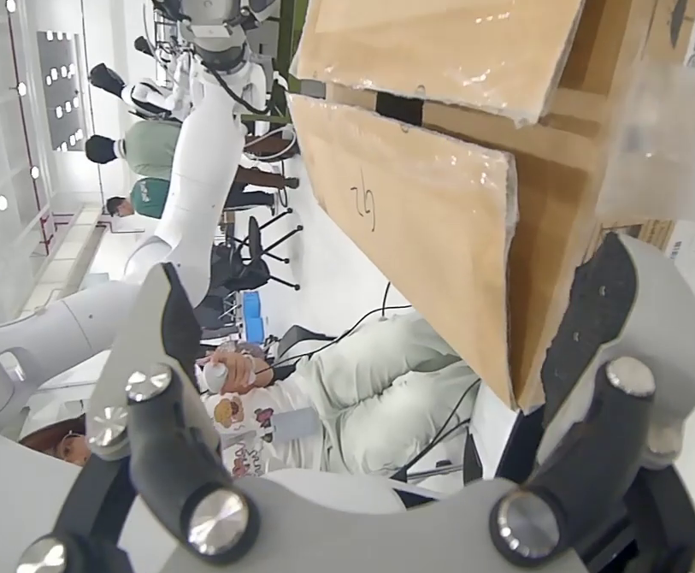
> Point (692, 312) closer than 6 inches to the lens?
yes
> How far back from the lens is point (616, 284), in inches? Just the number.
3.2
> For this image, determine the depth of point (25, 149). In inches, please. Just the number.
234.5
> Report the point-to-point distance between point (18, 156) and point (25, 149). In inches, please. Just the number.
5.7
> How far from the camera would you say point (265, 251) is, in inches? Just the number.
142.3
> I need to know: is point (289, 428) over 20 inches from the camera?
yes
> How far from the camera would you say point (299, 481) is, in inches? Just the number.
19.0
